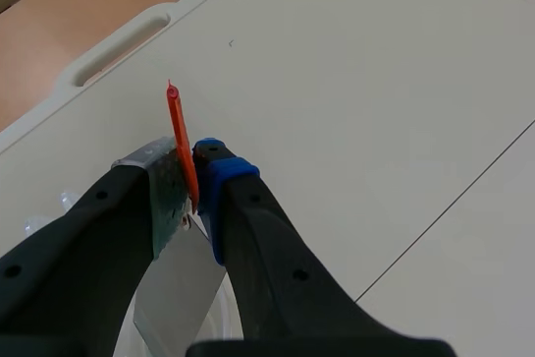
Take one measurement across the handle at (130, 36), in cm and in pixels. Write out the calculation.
Actual size ≈ 13.2 cm
Edge pixels: (53, 92), (173, 6)
Apparent size = √((173 − 53)² + (92 − 6)²) = 148 px
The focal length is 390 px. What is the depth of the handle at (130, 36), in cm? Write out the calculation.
Distance = focal length × actual size ÷ apparent size = 390 × 13.2 ÷ 148 = 34.8 cm
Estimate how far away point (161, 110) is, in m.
0.309
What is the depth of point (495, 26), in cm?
29.5
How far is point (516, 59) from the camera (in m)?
0.280
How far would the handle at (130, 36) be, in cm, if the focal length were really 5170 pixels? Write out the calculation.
Distance = focal length × actual size ÷ apparent size = 5170 × 13.2 ÷ 148 = 461.1 cm
